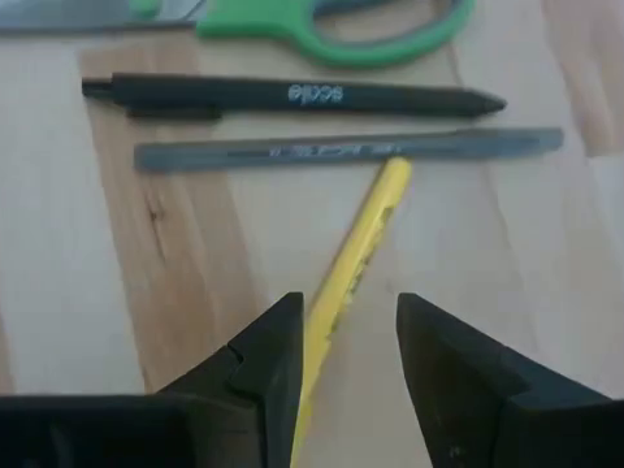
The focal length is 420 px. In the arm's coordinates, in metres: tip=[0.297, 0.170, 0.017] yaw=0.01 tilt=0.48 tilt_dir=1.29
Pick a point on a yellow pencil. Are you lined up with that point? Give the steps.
Yellow pencil: at (359, 247)
Going straight down, the gripper lands at: (332, 302)
Gap right in the image ≈ 0.009 m
Gap up in the image ≈ 0.018 m
Image right, in the arm's axes = (cos(yaw), sin(yaw)) = (cos(0.01), sin(0.01)) = (1.000, 0.010)
Image up, in the arm's axes = (-sin(yaw), cos(yaw)) = (-0.010, 1.000)
Move = gap right × image right + gap up × image up = 0.009 × (1.000, 0.010) + 0.018 × (-0.010, 1.000) = (0.009, 0.018) m
New position = tip + move = (0.297, 0.170) + (0.009, 0.018) = (0.306, 0.188) m
Distance to move = √(0.009² + 0.018²) = 0.02012 m
Lined up (within 0.02 m)? 0.02012 ≥ 0.02, so no
